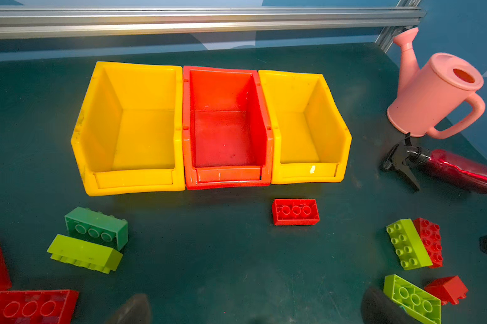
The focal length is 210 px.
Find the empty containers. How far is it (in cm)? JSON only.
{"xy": [94, 136], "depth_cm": 26.9}
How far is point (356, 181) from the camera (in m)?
0.37
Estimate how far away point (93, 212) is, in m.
0.25
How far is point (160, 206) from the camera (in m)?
0.29
